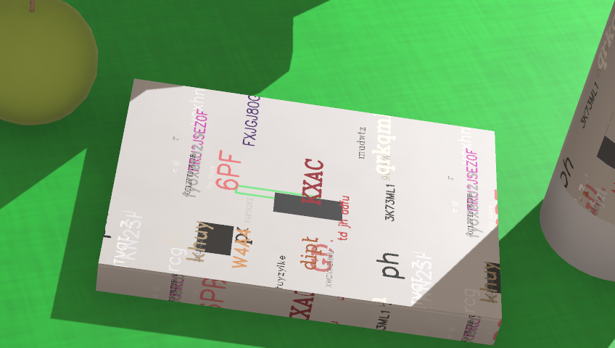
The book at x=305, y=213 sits 84 centimeters from the camera.
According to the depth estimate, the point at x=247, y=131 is 88 centimeters from the camera.
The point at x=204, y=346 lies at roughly 80 centimeters from the camera.
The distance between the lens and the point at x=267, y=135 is 88 centimeters.
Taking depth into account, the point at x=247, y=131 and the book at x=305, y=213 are 6 centimeters apart.
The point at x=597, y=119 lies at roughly 82 centimeters from the camera.
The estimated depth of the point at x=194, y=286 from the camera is 81 centimeters.
